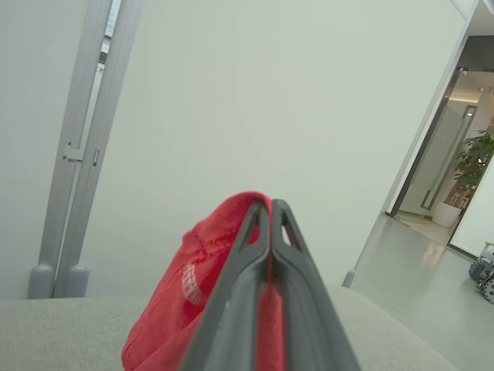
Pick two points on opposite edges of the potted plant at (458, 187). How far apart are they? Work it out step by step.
Actual size ≈ 128.6 cm
Endpoints: (440, 225), (486, 130)
Size in pixels = √((486 − 440)² + (225 − 130)²) = 106 px
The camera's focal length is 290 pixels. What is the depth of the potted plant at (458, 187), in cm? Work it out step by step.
Depth = focal length × actual size / size in pixels = 290 × 128.6 / 106 = 351.8 cm
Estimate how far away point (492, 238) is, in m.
3.036
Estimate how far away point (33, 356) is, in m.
0.271
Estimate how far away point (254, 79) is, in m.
0.677
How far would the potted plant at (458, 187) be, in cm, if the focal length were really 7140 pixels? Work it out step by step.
Depth = focal length × actual size / size in pixels = 7140 × 128.6 / 106 = 8662.3 cm
